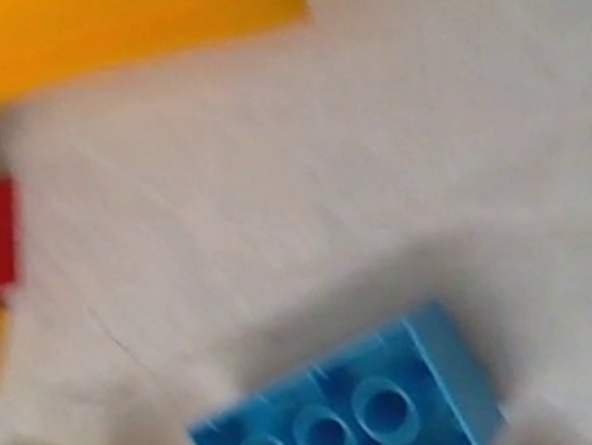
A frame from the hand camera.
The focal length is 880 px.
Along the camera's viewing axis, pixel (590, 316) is 18.3cm out.
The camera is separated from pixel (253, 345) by 22.0cm.
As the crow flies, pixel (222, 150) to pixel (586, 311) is 9.2cm.
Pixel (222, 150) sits 21.5cm from the camera.
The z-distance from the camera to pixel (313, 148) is 20.5cm.
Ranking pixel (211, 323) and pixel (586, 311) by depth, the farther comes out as pixel (211, 323).
